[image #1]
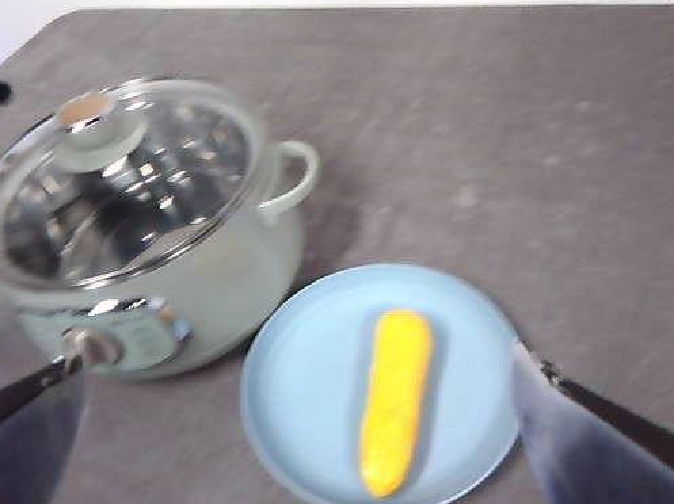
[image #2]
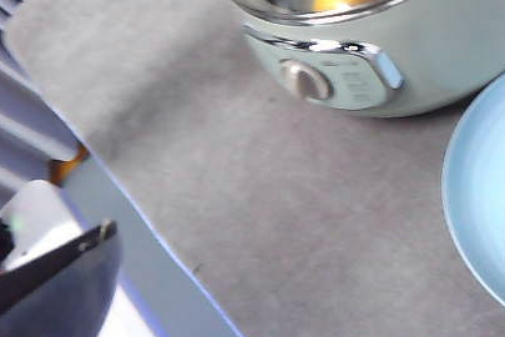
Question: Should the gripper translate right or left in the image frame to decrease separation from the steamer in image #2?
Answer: right

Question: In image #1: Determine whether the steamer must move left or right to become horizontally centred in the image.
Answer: right

